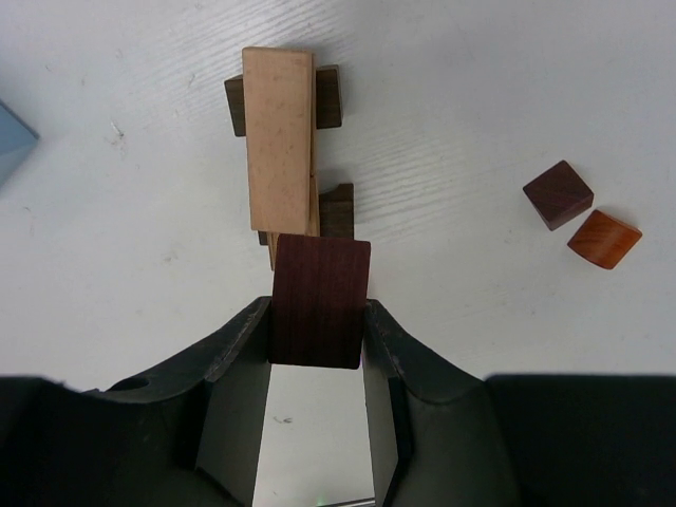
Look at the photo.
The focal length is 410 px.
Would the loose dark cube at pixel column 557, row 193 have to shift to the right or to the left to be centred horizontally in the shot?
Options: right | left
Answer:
left
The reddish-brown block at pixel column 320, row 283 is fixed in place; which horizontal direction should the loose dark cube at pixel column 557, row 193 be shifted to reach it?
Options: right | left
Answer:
left
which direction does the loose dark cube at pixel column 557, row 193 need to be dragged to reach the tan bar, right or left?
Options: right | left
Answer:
left
